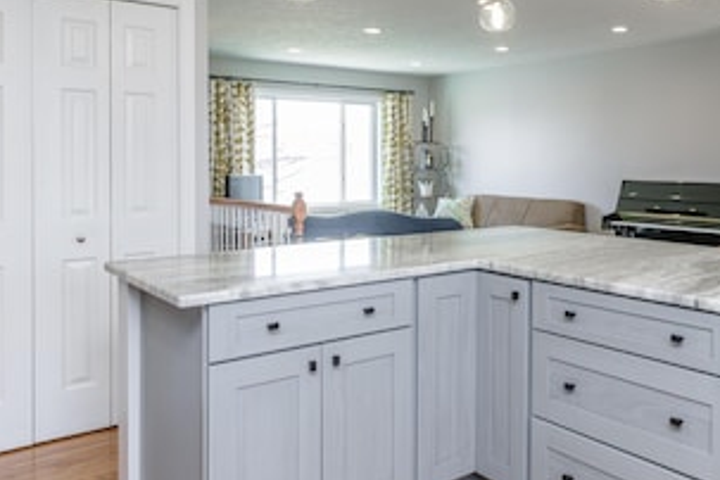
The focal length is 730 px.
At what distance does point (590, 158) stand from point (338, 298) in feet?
18.9

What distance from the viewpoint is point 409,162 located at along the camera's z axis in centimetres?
947

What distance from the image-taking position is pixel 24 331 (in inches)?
137

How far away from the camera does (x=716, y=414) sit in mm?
1806

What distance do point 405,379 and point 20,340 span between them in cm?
186

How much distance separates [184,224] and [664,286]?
247 centimetres

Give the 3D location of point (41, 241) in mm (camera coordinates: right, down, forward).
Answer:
(-1319, -15, 3473)

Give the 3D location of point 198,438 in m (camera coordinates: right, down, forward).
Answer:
(-0.42, 0.53, 2.18)

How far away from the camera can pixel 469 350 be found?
2584 millimetres

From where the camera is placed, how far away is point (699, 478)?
1875 millimetres

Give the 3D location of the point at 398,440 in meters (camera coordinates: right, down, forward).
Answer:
(0.14, 0.65, 2.48)

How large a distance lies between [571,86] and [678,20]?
7.55 feet

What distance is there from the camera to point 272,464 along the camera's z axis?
2.25 metres

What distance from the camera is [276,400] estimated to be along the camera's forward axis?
223cm

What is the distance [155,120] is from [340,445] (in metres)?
1.96

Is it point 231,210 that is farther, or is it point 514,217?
point 514,217

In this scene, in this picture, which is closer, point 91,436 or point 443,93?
point 91,436

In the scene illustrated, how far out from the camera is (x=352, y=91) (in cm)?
905

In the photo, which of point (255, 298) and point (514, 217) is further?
point (514, 217)

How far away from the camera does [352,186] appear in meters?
9.36

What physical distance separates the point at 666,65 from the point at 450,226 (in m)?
2.85

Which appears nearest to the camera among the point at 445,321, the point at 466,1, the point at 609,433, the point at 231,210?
the point at 609,433

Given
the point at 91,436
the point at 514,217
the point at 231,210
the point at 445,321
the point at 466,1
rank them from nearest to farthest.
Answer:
the point at 445,321 → the point at 91,436 → the point at 466,1 → the point at 231,210 → the point at 514,217
